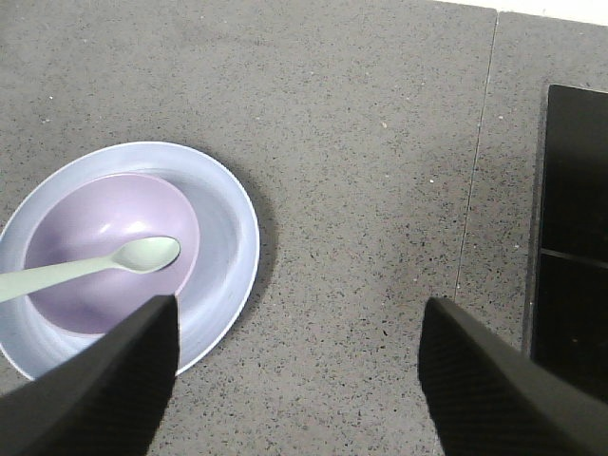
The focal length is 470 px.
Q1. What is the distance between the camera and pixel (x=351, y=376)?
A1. Close to 36.4 centimetres.

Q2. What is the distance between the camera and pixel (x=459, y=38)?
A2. Close to 53.1 centimetres.

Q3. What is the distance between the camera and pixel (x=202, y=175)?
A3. Close to 43.6 centimetres.

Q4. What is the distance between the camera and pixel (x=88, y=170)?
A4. Close to 44.5 centimetres.

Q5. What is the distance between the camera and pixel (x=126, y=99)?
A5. Close to 51.4 centimetres.

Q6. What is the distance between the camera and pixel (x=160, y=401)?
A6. Close to 10.7 centimetres.

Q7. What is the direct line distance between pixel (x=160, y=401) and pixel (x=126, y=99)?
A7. That's roughly 46.7 centimetres.

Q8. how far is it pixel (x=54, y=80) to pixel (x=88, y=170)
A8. roughly 16.3 centimetres

